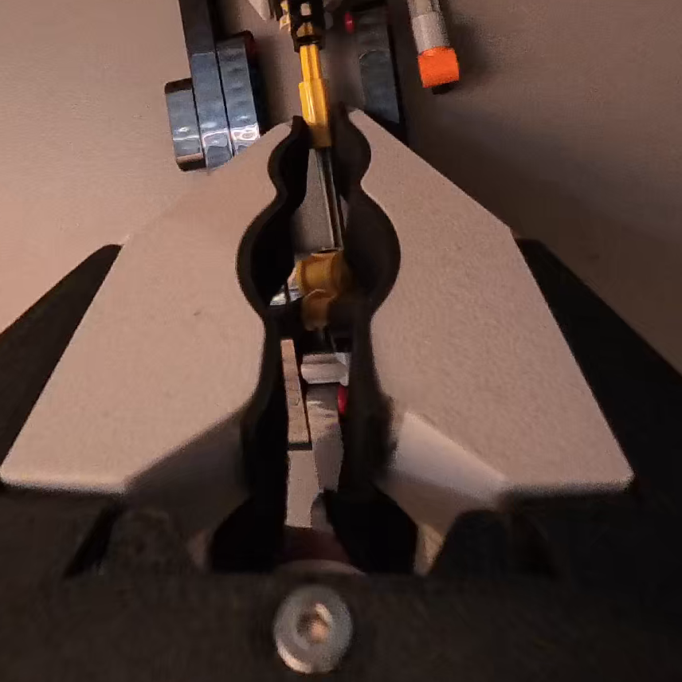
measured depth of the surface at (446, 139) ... 0.15 metres
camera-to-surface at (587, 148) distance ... 0.15 metres
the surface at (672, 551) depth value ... 0.07 metres
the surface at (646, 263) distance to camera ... 0.15 metres
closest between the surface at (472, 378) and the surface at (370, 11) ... The surface at (472, 378)
